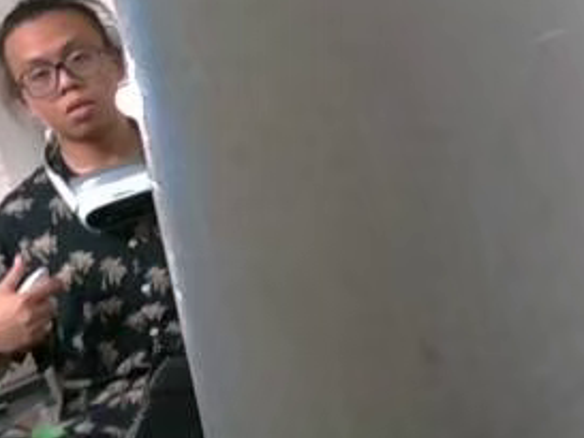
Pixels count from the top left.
Input: Tell me the distance from the viewpoint to the spot at (503, 261).
Output: 5.5 centimeters
Input: Work out how far the spot at (486, 118) is from the camera's viewpoint.
Output: 5.4 centimeters
Input: If you stretched a string from the spot at (411, 144) straight to the spot at (486, 118), how long would it be?
Output: 0.5 centimeters
Input: Let me know the depth of the spot at (165, 127).
Output: 6.1 centimeters
